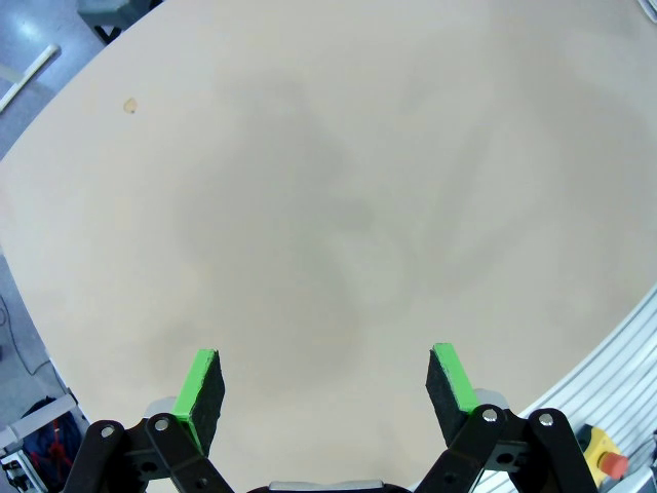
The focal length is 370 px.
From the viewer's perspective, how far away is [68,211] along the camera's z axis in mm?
339

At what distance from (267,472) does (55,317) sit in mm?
291

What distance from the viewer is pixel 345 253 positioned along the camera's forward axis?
0.33 meters

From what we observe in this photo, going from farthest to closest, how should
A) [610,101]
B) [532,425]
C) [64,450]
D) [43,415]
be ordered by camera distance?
[64,450], [43,415], [610,101], [532,425]

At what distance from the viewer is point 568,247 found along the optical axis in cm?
31.9

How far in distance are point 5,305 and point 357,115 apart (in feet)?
5.93

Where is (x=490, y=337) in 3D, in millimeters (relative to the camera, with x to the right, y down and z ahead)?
(154, 80, 324)

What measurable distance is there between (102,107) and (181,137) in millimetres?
115

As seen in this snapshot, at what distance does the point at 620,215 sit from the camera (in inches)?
12.40

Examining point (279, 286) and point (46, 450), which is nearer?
point (279, 286)

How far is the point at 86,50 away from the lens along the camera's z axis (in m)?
1.21

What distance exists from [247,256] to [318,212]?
0.246 feet

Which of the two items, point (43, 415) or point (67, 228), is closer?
point (67, 228)

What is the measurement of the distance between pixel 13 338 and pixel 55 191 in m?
1.54

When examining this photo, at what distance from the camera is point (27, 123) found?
1223mm

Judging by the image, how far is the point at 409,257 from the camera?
1.069 ft

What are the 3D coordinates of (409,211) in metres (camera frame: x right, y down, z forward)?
(0.073, -0.037, 0.325)

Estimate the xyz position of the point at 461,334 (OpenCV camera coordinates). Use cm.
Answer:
(12.4, 7.5, 32.5)

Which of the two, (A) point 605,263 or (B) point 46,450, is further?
(B) point 46,450

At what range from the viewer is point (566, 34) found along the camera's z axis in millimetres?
314

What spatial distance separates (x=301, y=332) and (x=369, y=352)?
0.06 meters

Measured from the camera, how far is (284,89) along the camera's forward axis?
0.33 meters

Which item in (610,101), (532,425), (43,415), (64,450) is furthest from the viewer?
(64,450)
